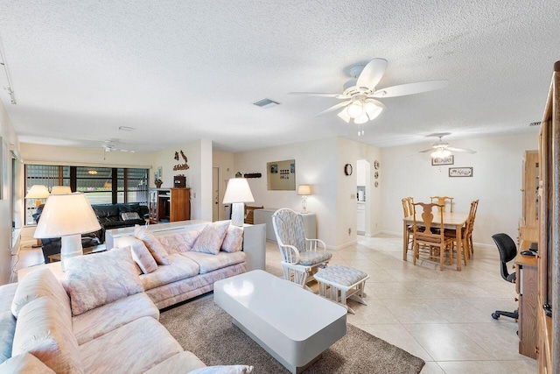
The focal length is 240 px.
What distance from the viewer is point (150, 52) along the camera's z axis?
1.84 metres

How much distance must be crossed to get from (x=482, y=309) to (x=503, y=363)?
96 cm

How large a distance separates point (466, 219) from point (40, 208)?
8433mm

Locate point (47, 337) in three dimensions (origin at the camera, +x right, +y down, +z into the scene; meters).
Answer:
(-1.02, 0.66, 1.06)

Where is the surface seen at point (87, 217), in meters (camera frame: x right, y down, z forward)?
(-1.69, 0.27, 2.15)

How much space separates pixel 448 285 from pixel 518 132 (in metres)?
3.67

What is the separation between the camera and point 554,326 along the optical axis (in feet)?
2.32

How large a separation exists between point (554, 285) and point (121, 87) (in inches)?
130

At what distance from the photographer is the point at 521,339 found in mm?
2031

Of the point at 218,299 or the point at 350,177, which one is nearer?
the point at 218,299

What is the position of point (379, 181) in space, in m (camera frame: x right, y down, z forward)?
(2.81, -0.15, 6.88)

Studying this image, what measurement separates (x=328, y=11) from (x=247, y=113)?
2153 mm

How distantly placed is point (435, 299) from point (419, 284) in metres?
0.45

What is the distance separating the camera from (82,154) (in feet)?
22.0

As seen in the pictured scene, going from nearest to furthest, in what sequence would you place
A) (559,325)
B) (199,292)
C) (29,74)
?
(559,325), (29,74), (199,292)

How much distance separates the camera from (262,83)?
243 cm

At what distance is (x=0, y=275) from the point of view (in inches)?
106

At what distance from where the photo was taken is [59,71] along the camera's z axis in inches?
84.4

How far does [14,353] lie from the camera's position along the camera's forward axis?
1004 mm

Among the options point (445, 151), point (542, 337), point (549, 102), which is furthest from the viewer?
point (445, 151)

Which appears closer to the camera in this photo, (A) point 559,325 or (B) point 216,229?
(A) point 559,325

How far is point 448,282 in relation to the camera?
3494 millimetres

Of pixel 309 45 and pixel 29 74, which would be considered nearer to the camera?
pixel 309 45
